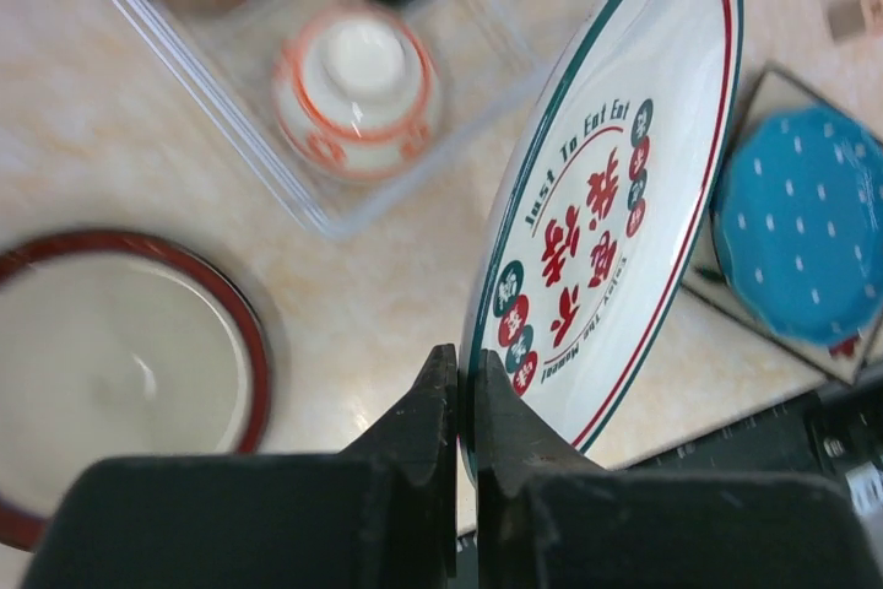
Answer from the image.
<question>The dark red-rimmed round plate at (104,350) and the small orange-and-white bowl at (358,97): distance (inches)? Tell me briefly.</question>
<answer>I'd say 9.0 inches.</answer>
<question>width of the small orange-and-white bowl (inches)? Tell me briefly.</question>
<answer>Around 4.0 inches across.</answer>
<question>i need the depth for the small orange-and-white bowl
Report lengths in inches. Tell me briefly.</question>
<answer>I'd say 11.9 inches.</answer>
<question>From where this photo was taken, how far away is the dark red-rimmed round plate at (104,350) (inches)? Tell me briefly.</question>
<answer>That's 13.2 inches.</answer>
